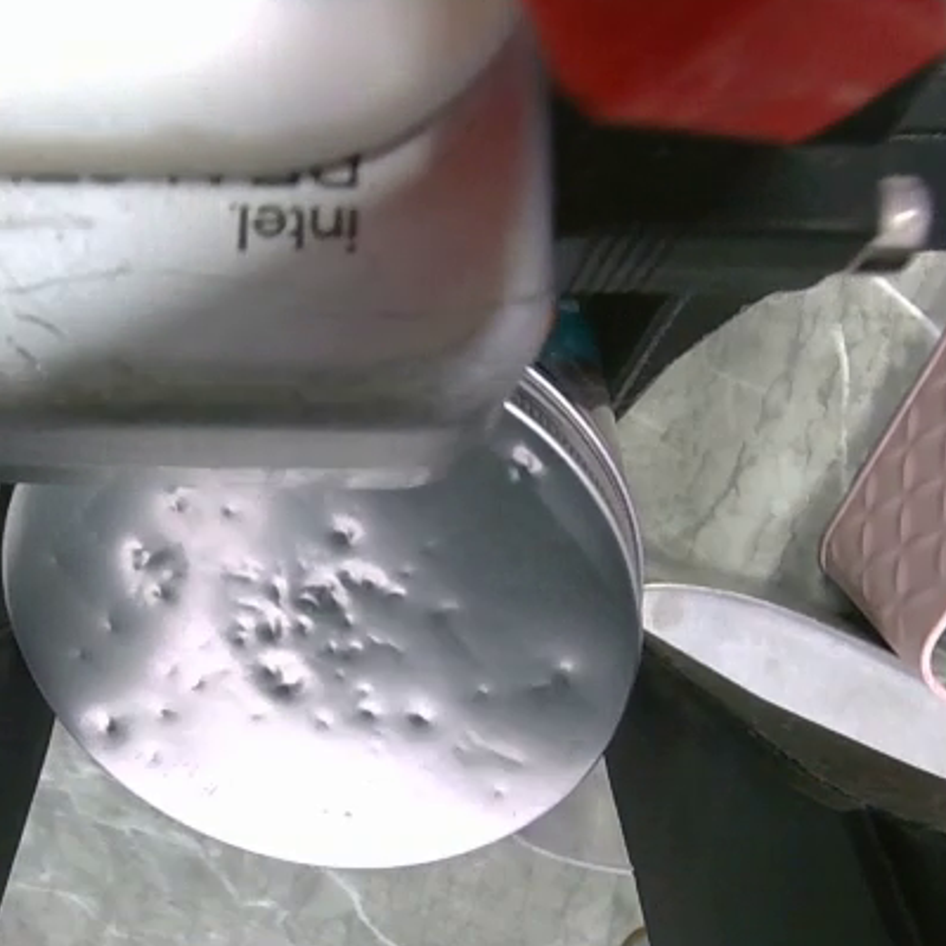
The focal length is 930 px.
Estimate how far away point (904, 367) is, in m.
0.207
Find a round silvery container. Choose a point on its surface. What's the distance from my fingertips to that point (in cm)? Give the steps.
Where the fingertips would meet: pixel (318, 643), depth ≈ 14.9 cm
Round silvery container: pixel (329, 675), depth ≈ 12.2 cm
Ahead = object depth − fingertip depth = 12.2 − 14.9 = -2.7 cm
Right of the fingertips ≈ 0.2 cm
Down from the fingertips ≈ 0.1 cm
Straight-line distance = √(ahead² + right² + down²) = √((-2.7)² + 0.2² + 0.1²) = 2.7 cm
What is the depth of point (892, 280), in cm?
19.9
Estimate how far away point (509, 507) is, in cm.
11.1
